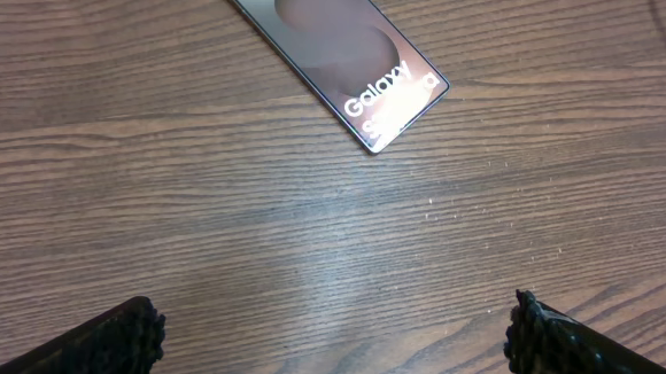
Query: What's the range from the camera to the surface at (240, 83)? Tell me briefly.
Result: Close to 254 millimeters.
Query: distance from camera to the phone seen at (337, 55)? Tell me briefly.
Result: About 257 millimeters.
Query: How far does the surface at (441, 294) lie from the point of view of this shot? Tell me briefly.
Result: The surface at (441, 294) sits about 241 millimeters away.
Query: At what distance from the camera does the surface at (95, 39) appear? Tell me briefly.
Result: It's 248 millimeters away.
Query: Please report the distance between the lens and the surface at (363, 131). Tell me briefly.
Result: 249 millimeters from the camera.
